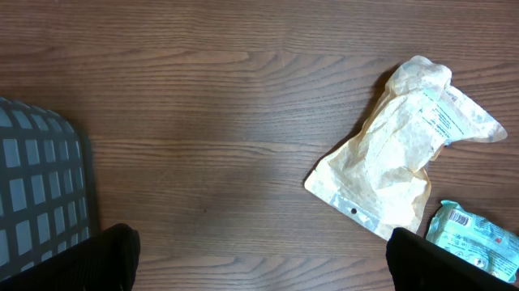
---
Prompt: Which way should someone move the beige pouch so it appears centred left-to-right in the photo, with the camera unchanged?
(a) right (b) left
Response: (b) left

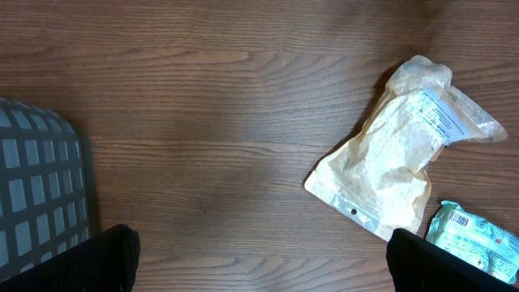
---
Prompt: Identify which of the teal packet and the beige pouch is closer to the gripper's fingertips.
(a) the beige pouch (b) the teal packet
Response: (a) the beige pouch

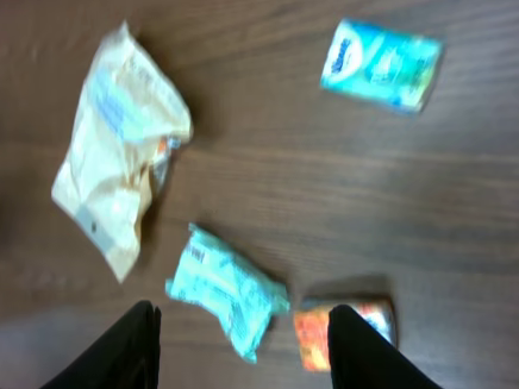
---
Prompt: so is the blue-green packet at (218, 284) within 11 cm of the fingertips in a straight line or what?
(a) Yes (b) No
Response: (b) No

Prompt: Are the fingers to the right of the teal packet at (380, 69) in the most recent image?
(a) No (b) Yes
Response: (a) No

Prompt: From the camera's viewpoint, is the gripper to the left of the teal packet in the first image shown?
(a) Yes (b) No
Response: (a) Yes

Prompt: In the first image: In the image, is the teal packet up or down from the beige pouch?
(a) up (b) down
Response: (b) down

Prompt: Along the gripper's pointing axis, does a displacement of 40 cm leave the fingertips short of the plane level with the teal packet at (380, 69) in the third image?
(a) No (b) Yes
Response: (a) No

